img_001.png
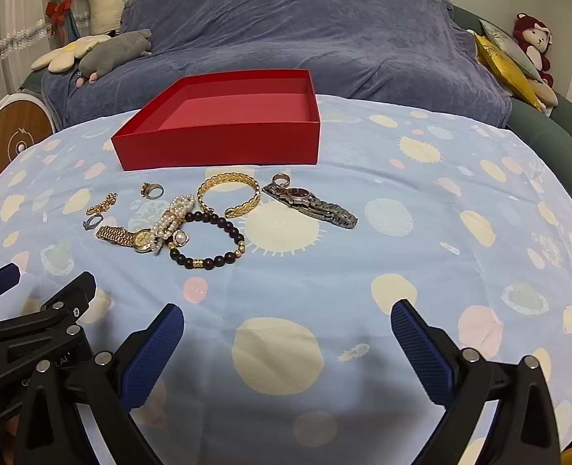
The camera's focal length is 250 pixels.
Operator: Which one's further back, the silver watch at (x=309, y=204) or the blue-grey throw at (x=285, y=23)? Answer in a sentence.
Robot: The farther one is the blue-grey throw.
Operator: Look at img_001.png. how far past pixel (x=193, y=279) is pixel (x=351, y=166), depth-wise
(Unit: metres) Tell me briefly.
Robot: Around 0.092 m, I think.
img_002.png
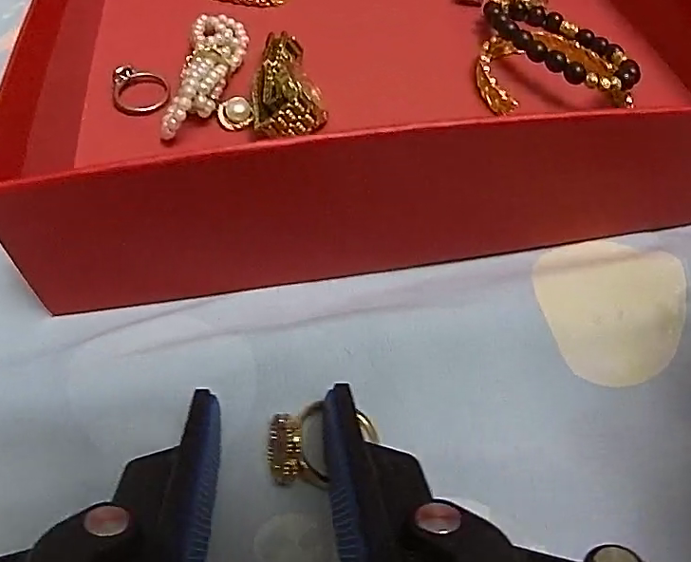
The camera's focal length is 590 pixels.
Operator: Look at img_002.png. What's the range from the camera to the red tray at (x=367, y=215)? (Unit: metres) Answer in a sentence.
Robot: The camera is 0.131 m from the red tray at (x=367, y=215).
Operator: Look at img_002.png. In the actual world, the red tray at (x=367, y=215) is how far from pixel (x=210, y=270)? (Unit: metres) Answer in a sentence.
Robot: I get 0.039 m.
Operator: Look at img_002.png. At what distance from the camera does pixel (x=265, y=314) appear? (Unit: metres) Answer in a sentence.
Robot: It's about 0.143 m away.
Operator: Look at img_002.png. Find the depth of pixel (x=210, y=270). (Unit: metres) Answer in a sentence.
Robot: The camera is 0.136 m from pixel (x=210, y=270).
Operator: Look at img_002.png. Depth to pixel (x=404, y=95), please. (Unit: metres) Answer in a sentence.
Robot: It's about 0.193 m away.
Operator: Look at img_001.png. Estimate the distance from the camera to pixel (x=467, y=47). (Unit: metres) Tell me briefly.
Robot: Around 0.861 m.
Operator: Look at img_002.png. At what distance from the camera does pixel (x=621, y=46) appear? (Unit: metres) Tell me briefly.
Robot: About 0.220 m.
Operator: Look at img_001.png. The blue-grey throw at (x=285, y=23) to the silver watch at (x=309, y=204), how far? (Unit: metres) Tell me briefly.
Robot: Straight line: 1.191 m.
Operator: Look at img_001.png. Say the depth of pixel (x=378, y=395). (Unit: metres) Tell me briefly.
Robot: Somewhere near 0.117 m.
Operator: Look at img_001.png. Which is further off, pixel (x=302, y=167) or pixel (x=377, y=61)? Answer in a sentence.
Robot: Pixel (x=377, y=61) is the farther one.
